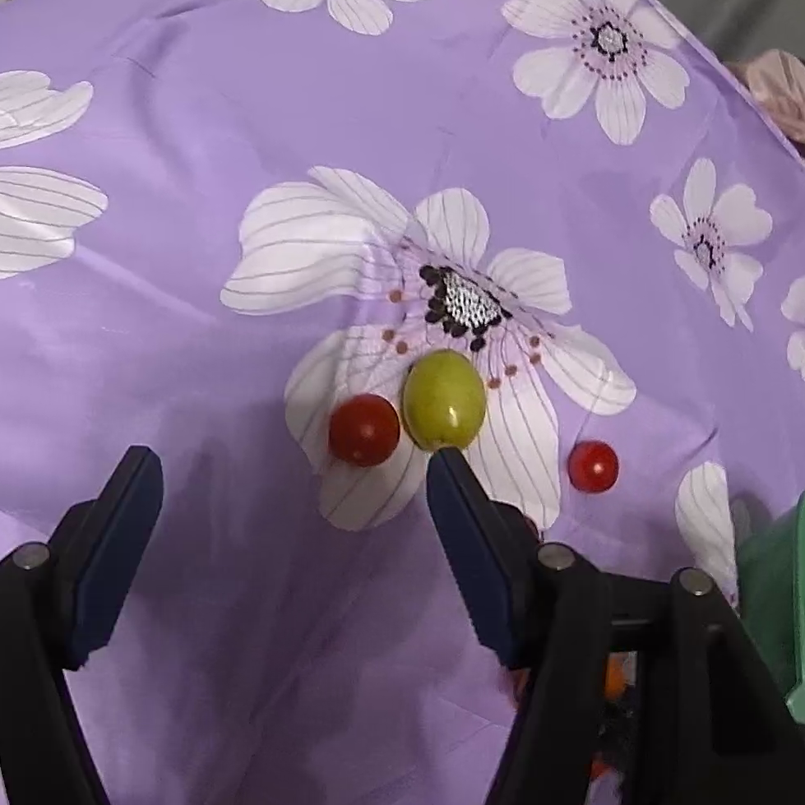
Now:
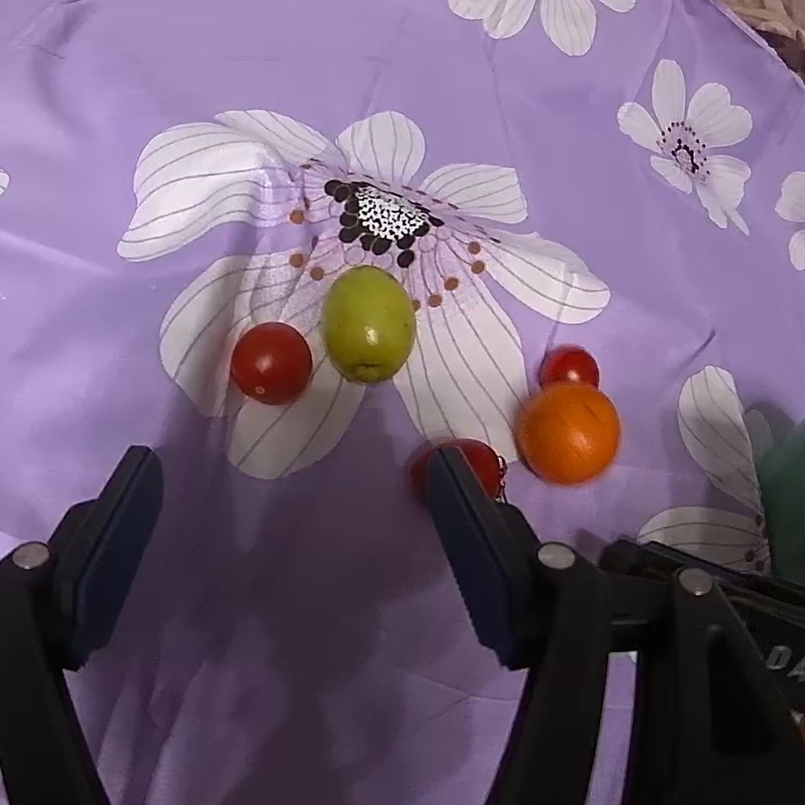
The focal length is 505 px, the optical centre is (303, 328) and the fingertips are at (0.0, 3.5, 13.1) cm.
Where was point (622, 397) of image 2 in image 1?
[633, 483]
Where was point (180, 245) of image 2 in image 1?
[289, 307]
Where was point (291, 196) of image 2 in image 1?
[393, 276]
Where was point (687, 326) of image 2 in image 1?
[694, 422]
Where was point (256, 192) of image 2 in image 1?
[361, 267]
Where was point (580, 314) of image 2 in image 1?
[610, 407]
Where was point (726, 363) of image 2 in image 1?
[722, 458]
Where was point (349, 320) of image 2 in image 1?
[435, 400]
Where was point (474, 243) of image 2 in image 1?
[535, 338]
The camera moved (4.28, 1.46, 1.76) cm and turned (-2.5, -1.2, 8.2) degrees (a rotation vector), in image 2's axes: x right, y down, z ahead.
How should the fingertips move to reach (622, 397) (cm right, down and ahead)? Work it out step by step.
Match in image 1: (633, 483)
Lens distortion: too large to triangulate
Depth by eye ≈ 21.1 cm
Right of the camera ≈ 15.7 cm
Down from the camera ≈ 3.4 cm
Offset = (right, down, depth) − fingertips = (15.7, 3.4, 21.1) − (0.0, 3.5, 13.1) = (15.7, -0.1, 8.0) cm
Would the fingertips close on that exact spot? no
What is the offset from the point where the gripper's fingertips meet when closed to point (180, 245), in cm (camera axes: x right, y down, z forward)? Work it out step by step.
Match in image 1: (289, 307)
Lens distortion: small
Corrected for the turn = (289, 307) rotated by (2.5, 1.2, -8.2) degrees = (295, 286)
Shift in x = 295 − 180 = 115 px
Pixels from centre = 295 − 303 = -8 px
Depth = (focal length × move right − pixels from centre × move ahead) / shift = (505 × 4.28 − (-8) × 1.76) / 115 = (2161.4 − (-14.08)) / 115 = 2175.48 / 115 = 18.9 cm
Right of the camera = (x − centre x) × depth / focal length = (180 − 303) × 18.9 / 505 = -4.6 cm
Down from the camera = (y − centre y) × depth / focal length = (245 − 328) × 18.9 / 505 = -3.1 cm
Offset = (right, down, depth) − fingertips = (-4.6, -3.1, 18.9) − (0.0, 3.5, 13.1) = (-4.6, -6.6, 5.8) cm
Would the fingertips close on that exact spot? no
